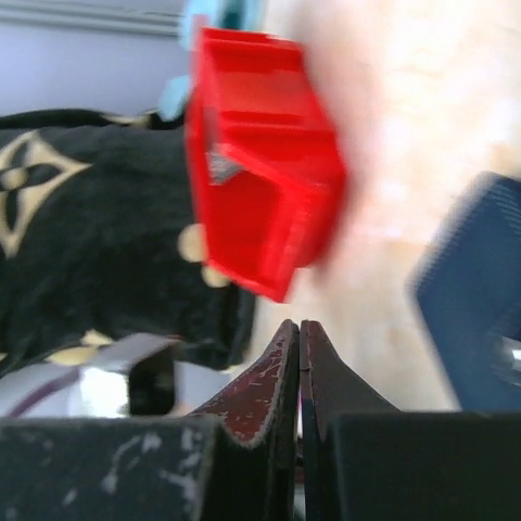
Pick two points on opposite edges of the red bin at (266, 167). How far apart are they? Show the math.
Actual size ≈ 19.2 cm
Edge pixels: (265, 35), (265, 296)
Apparent size = 296 − 35 = 261 px
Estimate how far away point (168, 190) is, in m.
0.580
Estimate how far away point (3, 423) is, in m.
0.033
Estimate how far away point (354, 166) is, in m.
0.284
